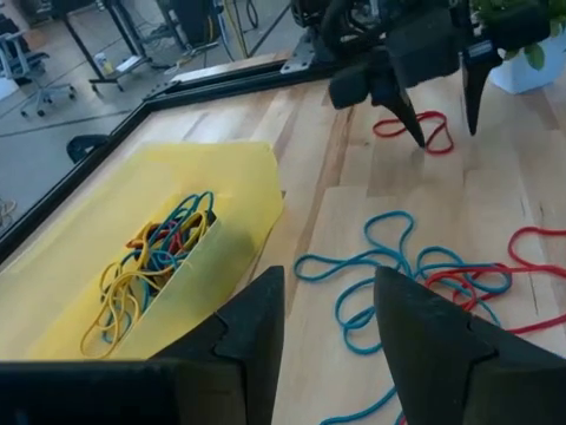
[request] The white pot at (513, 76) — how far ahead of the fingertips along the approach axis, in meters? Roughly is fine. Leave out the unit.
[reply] 0.33
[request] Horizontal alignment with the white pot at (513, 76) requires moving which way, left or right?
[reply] right
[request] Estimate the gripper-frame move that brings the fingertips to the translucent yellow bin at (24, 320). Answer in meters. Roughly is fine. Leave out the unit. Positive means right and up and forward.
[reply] (-0.26, -0.15, 0.19)
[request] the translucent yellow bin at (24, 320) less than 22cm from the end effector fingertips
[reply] Nope
